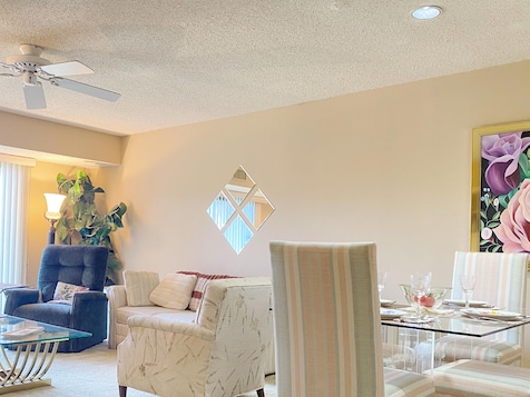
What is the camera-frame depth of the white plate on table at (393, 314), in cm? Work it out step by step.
Opposite edges: (380, 311), (405, 313)
True size parallel to the image plane ≈ 12.7 cm
Apparent size = sqrt((405 - 380)^2 + (313 - 311)^2) = 25 px
Focal length ≈ 510 px
Distance from the camera = focal length * true size / apparent size = 510 * 12.7 / 25 = 259.1 cm
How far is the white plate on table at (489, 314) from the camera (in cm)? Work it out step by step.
Opposite edges: (462, 312), (524, 316)
True size parallel to the image plane ≈ 31.0 cm
Apparent size = sqrt((524 - 462)^2 + (316 - 312)^2) = 62 px
Distance from the camera = focal length * true size / apparent size = 510 * 31.0 / 62 = 255.0 cm
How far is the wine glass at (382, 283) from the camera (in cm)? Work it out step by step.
Opposite edges: (380, 271), (380, 298)
True size parallel to the image plane ≈ 14.1 cm
Apparent size = 298 - 271 = 27 px
Distance from the camera = focal length * true size / apparent size = 510 * 14.1 / 27 = 266.3 cm
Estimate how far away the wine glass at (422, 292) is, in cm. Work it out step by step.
Opposite edges: (419, 274), (419, 319)
True size parallel to the image plane ≈ 22.4 cm
Apparent size = 319 - 274 = 45 px
Distance from the camera = focal length * true size / apparent size = 510 * 22.4 / 45 = 253.9 cm
